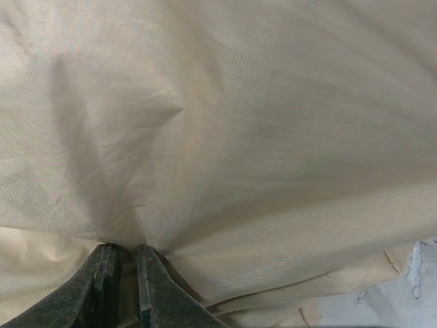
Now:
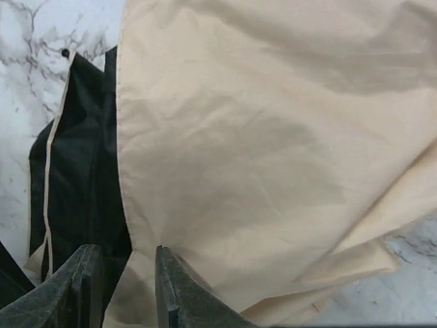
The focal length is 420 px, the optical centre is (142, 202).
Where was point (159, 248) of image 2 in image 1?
moved
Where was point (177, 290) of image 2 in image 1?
on the gripper
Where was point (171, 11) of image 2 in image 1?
out of view
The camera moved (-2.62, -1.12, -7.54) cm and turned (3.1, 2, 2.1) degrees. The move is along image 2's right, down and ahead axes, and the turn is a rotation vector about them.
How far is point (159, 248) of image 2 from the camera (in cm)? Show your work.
In image 1: it moved, so can't triangulate
Depth by eye ≈ 14.0 cm
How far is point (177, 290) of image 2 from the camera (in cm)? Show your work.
In image 1: it moves with the camera, so can't triangulate
Depth by eye ≈ 9.9 cm
